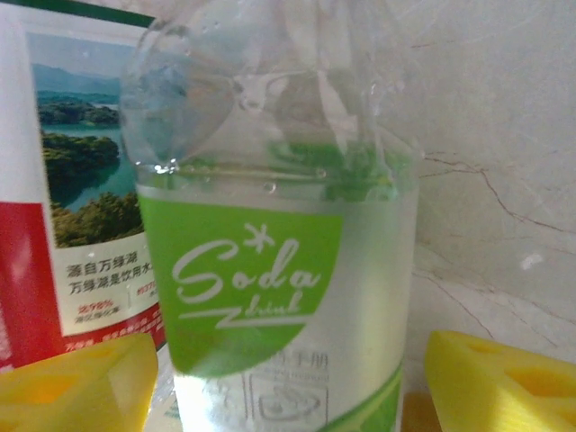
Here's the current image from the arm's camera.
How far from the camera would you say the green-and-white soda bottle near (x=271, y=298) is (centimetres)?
approximately 6.1 cm
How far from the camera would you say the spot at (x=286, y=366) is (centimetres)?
approximately 6.6 cm
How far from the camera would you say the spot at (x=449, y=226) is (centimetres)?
approximately 10.5 cm
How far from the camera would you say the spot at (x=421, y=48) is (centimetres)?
approximately 9.1 cm
